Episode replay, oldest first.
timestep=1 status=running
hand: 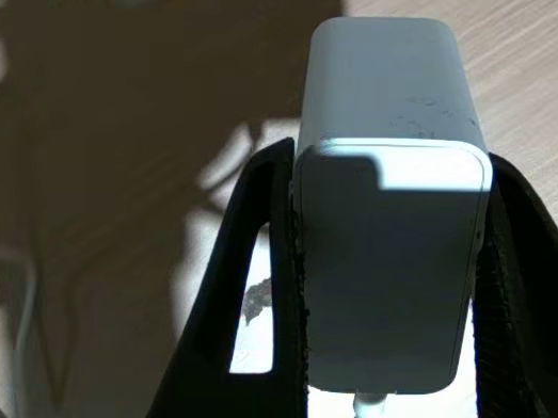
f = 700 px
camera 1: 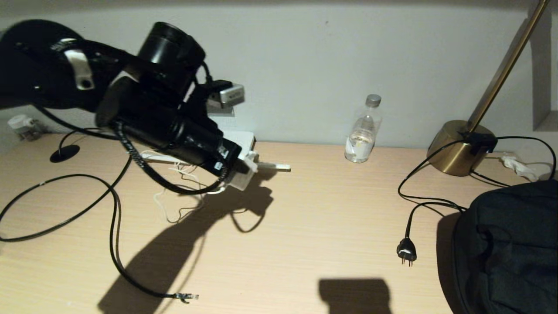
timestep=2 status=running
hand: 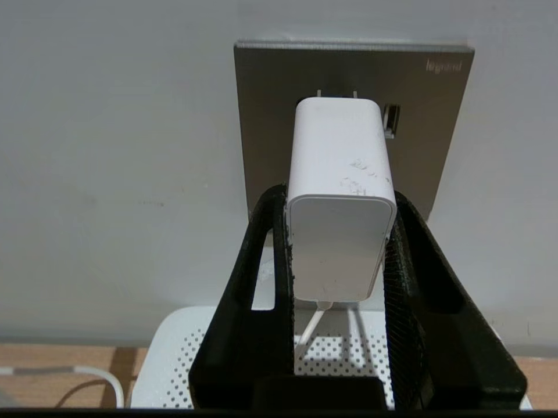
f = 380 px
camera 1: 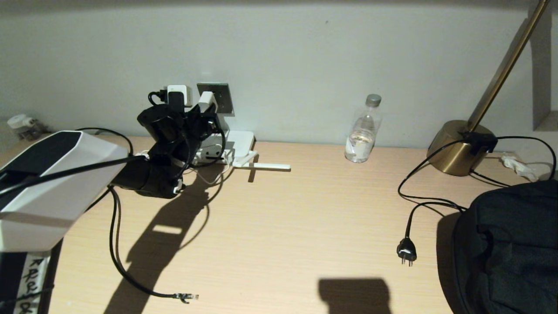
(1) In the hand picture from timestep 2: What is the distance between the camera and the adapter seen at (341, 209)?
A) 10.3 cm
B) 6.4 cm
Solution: A
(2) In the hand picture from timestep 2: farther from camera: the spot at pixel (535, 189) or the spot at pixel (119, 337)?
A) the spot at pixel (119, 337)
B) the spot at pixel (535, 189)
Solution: A
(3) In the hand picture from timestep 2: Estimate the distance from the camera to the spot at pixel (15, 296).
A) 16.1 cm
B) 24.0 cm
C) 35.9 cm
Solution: B
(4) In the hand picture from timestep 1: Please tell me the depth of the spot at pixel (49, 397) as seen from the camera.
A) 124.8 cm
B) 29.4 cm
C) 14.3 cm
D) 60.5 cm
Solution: B
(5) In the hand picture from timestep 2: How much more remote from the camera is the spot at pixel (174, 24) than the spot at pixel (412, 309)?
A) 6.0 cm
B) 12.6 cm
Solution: A
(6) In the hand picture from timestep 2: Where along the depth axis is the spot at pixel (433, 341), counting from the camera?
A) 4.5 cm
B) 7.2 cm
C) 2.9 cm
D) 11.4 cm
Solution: B
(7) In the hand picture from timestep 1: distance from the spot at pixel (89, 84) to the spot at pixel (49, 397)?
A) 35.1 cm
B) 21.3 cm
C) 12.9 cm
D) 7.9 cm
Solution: C
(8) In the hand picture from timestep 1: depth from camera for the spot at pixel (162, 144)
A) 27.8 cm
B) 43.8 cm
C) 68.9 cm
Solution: A
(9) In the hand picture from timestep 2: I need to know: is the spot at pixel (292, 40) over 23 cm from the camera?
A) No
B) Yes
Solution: A
